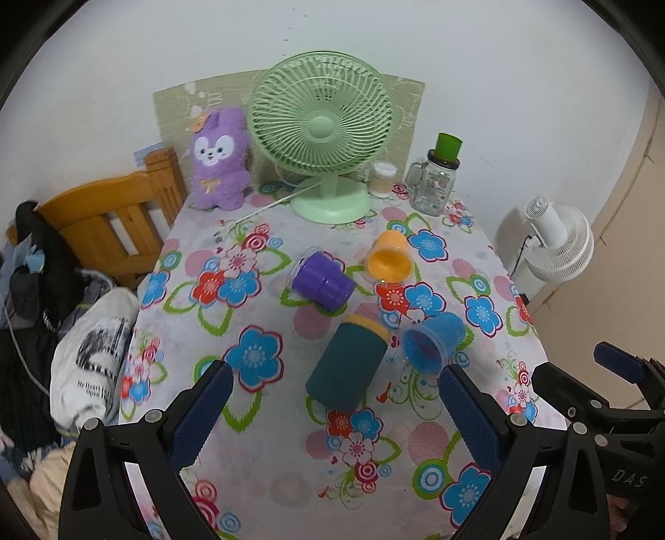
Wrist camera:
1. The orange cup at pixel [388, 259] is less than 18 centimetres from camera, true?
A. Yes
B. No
B
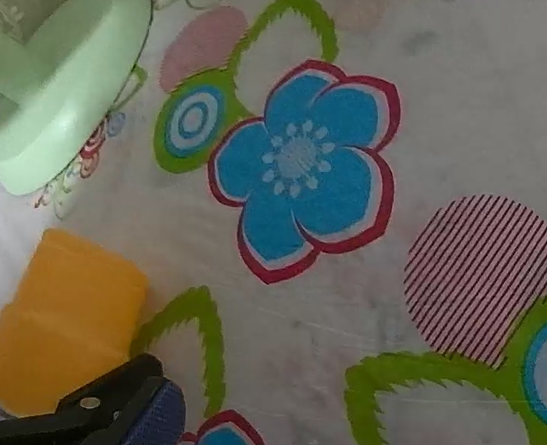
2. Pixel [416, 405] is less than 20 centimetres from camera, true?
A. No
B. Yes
B
